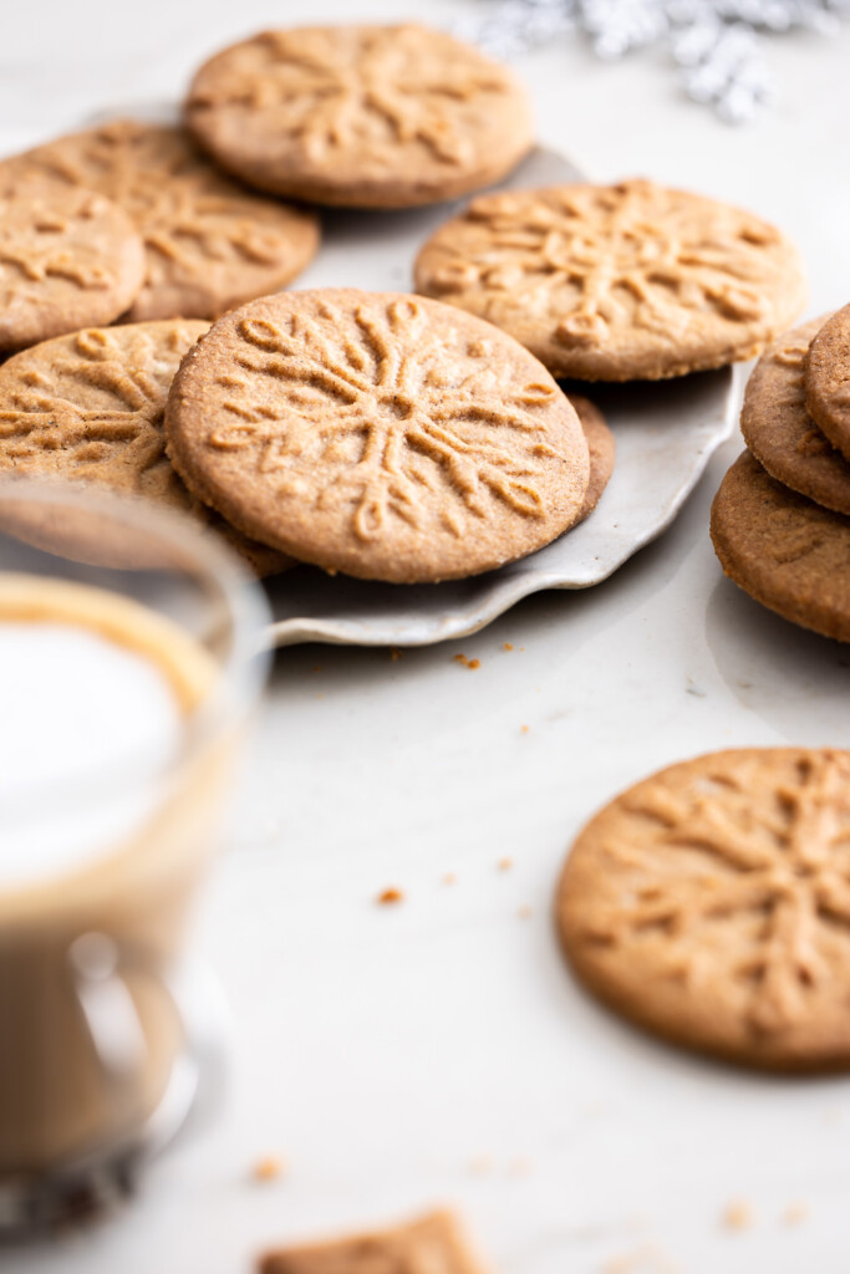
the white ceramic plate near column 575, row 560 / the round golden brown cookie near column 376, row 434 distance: 39 millimetres
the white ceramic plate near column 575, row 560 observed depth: 335 millimetres
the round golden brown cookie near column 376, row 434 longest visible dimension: 69 millimetres
